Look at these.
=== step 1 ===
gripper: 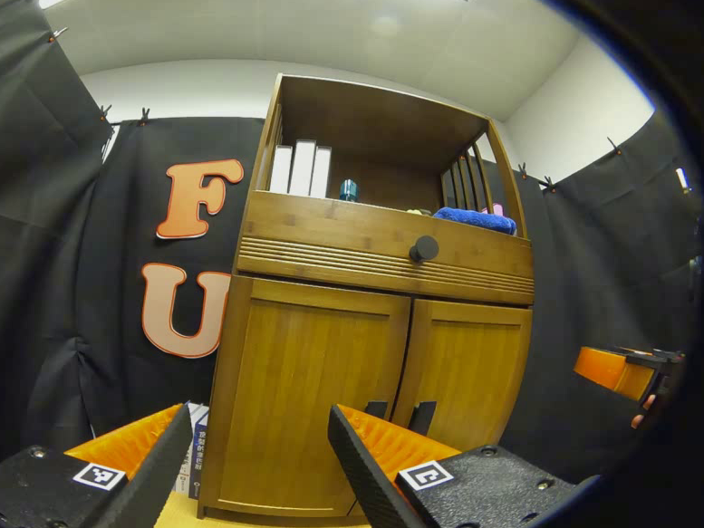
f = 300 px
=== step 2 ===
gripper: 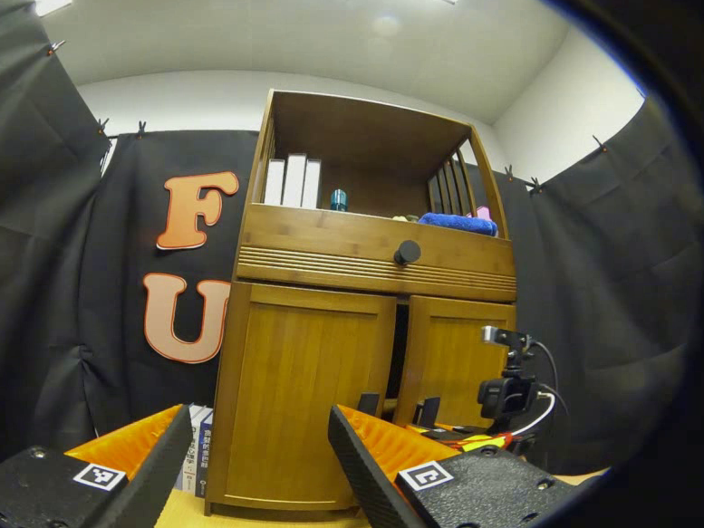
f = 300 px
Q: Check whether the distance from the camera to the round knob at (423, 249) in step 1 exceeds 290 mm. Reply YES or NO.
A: YES
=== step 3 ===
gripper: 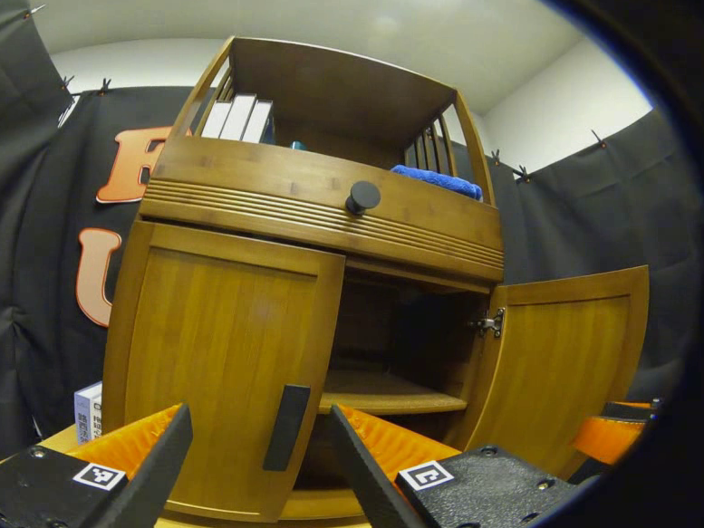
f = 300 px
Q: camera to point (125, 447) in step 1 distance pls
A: 63 mm
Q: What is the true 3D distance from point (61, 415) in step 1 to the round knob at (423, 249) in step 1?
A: 1118 mm
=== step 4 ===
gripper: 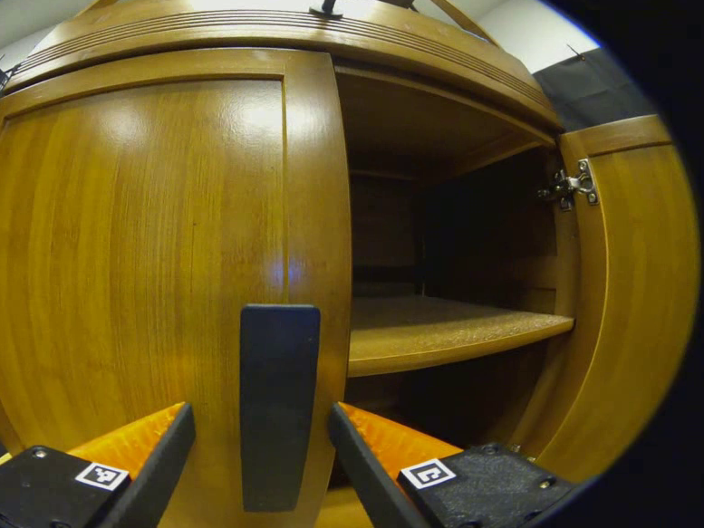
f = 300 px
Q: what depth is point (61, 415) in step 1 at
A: 422 mm
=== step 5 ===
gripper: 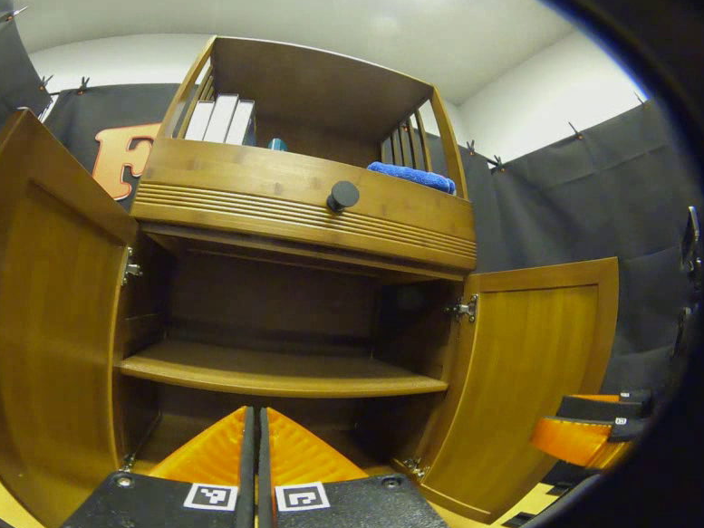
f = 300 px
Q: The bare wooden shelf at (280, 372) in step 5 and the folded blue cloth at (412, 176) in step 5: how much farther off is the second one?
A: 76 mm
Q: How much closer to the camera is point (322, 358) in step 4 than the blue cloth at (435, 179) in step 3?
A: 347 mm
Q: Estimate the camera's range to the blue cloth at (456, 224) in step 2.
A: 598 mm
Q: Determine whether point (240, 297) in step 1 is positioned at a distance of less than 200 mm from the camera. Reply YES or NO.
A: NO
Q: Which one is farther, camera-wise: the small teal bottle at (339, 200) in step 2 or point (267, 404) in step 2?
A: the small teal bottle at (339, 200) in step 2
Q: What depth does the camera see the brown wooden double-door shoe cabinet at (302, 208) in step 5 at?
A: 393 mm
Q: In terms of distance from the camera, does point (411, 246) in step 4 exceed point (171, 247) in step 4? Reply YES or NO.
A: YES
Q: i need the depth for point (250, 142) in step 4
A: 132 mm
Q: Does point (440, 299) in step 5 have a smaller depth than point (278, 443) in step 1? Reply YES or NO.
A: NO
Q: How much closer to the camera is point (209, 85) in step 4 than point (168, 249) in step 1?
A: 617 mm
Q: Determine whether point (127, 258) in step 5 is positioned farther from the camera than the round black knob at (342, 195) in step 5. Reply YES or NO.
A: NO
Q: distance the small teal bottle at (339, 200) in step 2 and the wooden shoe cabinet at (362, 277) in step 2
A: 380 mm
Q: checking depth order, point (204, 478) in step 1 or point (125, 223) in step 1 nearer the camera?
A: point (204, 478) in step 1
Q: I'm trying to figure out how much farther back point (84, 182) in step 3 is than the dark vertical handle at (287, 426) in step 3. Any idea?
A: 295 mm
